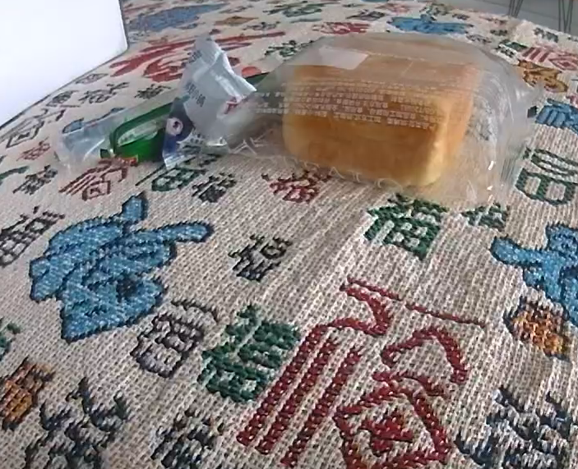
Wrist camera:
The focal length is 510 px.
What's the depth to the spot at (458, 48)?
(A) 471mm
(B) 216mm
(B) 216mm
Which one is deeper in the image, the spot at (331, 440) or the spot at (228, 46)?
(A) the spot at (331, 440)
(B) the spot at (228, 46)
(B) the spot at (228, 46)
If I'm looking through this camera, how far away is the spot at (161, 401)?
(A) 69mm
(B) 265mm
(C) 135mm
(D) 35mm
(C) 135mm
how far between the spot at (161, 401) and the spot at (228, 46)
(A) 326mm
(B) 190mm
(A) 326mm
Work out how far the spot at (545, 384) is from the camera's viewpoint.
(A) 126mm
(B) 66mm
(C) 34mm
(A) 126mm
